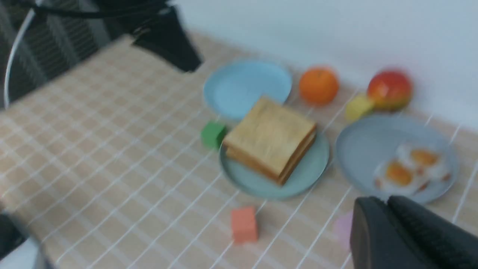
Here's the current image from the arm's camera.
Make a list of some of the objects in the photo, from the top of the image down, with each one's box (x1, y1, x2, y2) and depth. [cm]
1. light blue plate: [204, 60, 292, 121]; 72.7 cm
2. orange fruit: [299, 67, 339, 105]; 63.9 cm
3. red apple: [367, 70, 413, 111]; 59.5 cm
4. yellow block: [345, 94, 374, 123]; 61.2 cm
5. sandwich bread: [223, 97, 316, 185]; 56.1 cm
6. gray plate: [335, 115, 459, 203]; 59.5 cm
7. green block: [201, 121, 227, 150]; 60.4 cm
8. light green plate: [219, 132, 329, 200]; 57.4 cm
9. fried egg: [396, 143, 451, 181]; 53.9 cm
10. fried egg: [375, 159, 429, 196]; 53.2 cm
11. orange block: [231, 206, 258, 244]; 47.1 cm
12. pink object: [333, 211, 353, 251]; 45.8 cm

